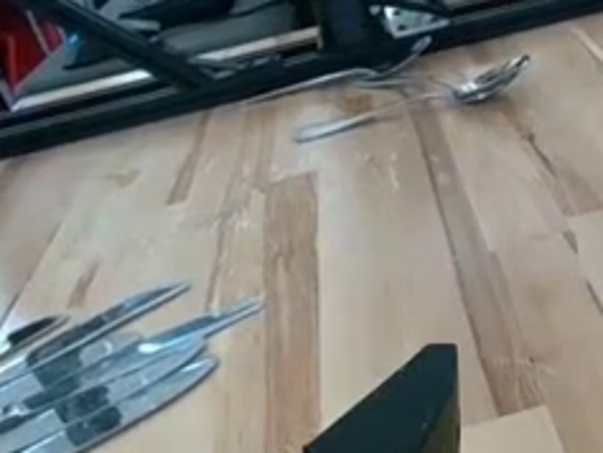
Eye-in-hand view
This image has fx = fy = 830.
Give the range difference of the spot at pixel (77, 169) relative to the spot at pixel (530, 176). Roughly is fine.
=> About 23cm.
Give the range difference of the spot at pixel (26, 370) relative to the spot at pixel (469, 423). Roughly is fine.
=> About 13cm.
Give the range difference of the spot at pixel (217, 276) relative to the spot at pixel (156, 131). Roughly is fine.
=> About -26cm.
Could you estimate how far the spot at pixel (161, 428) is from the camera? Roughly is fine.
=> About 36cm.
